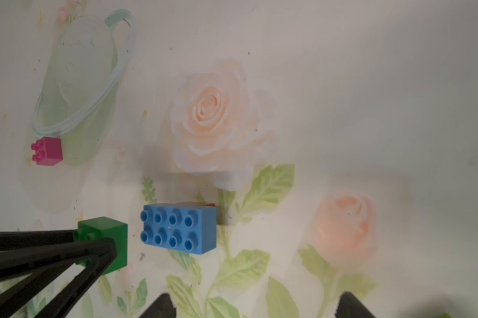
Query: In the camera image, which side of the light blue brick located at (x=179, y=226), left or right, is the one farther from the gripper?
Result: left
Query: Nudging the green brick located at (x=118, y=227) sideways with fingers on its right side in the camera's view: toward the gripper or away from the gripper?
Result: away from the gripper
